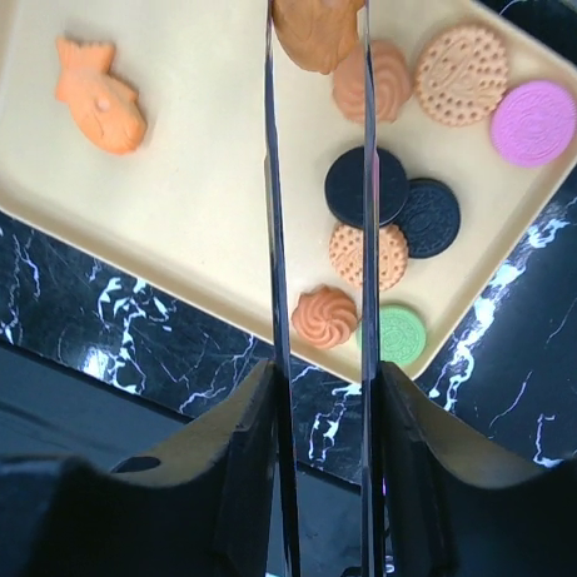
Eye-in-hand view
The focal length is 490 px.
<question>Want the orange cookie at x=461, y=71 farther from the image centre? Push it from which side, right or left?</question>
<answer>left</answer>
<question>If this photo were rotated 90 degrees counterclockwise, would the orange swirl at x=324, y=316 be above or below the orange cookie?</question>
<answer>below</answer>
